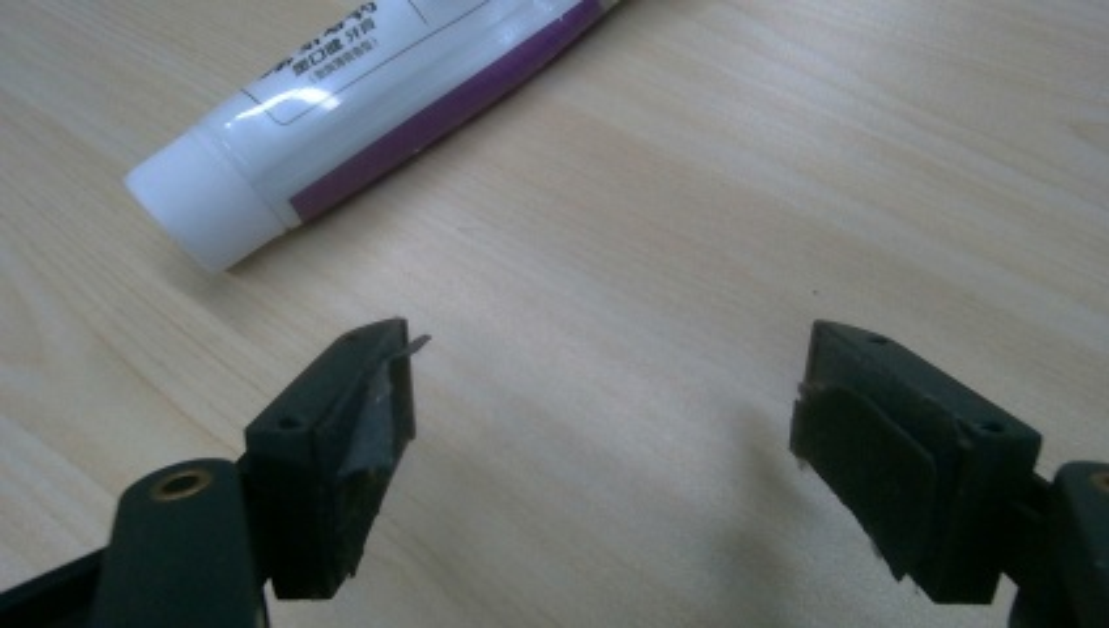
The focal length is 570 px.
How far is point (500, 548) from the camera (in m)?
0.112
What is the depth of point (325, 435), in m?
0.065
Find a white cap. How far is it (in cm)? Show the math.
Position in the image: (187, 184)
Endpoints: (171, 233), (239, 173)
Size in pixels = sqrt((239 - 171)^2 + (233 - 173)^2) = 91 px
True size: about 1.9 cm
Depth = focal length * true size / size in pixels = 570 * 1.9 / 91 = 11.9 cm
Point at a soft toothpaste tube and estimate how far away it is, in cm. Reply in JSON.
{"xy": [414, 64], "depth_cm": 13.5}
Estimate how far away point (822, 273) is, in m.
0.134
